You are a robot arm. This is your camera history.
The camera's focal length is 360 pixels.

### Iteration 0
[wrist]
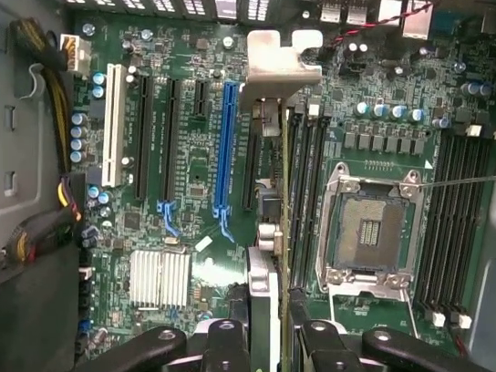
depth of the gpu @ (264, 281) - 13.9 cm.
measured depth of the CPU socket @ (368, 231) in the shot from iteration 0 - 27.8 cm.

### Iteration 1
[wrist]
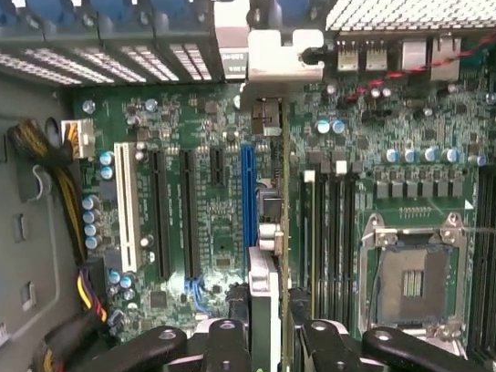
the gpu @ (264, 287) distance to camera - 13.6 cm.
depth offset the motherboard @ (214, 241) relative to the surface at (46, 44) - 11.5 cm.

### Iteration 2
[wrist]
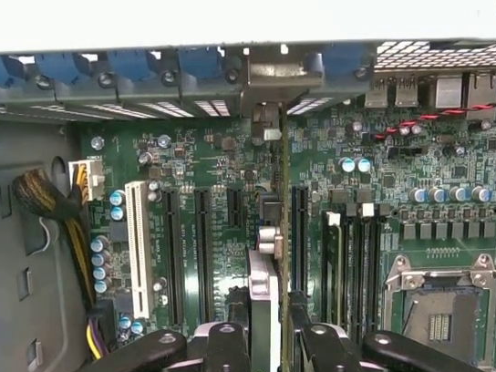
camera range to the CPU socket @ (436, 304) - 23.8 cm.
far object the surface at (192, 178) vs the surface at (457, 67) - The surface at (192, 178).
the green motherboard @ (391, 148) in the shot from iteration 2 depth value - 22.4 cm.
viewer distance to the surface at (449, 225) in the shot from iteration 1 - 25.3 cm.
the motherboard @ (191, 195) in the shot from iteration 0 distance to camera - 27.1 cm.
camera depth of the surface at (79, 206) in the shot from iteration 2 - 18.1 cm.
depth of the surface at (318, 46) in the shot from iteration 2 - 10.1 cm.
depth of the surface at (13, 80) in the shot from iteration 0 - 20.5 cm.
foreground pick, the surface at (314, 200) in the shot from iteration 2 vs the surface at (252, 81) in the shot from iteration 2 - The surface at (252, 81) in the shot from iteration 2.
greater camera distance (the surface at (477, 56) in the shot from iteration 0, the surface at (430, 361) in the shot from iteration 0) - The surface at (477, 56) in the shot from iteration 0.
